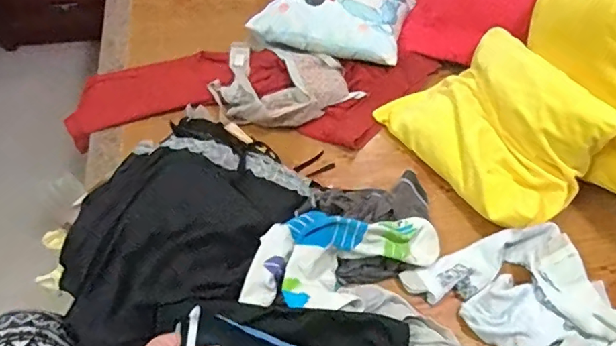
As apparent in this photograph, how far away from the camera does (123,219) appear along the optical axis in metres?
0.697

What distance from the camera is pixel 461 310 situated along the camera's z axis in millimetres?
684

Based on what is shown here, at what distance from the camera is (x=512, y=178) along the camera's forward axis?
2.492ft

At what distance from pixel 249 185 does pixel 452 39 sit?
1.814 ft

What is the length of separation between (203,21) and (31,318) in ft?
2.378

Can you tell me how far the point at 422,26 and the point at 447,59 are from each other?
90mm

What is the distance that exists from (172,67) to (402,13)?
0.481m

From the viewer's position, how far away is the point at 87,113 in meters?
0.905

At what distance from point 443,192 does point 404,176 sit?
8.4 centimetres

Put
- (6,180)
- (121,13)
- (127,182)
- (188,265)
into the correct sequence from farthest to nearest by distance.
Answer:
(6,180) > (121,13) > (127,182) > (188,265)

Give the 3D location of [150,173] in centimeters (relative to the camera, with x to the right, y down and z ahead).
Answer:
(-23.0, 0.0, 75.0)

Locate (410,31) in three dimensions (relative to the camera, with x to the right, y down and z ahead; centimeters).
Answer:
(21.7, -30.1, 104.4)

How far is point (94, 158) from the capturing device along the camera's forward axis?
88.5 centimetres

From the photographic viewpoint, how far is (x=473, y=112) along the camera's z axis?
0.824 m

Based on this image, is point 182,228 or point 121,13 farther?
point 121,13

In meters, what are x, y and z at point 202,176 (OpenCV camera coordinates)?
(-0.153, 0.004, 0.742)

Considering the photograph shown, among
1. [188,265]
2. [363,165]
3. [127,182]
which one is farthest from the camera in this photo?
[363,165]

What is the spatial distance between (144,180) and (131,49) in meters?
0.427

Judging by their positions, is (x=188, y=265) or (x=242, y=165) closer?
(x=188, y=265)

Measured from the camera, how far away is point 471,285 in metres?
0.704

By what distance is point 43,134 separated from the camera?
1662 millimetres

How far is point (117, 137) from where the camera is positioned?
0.903 m
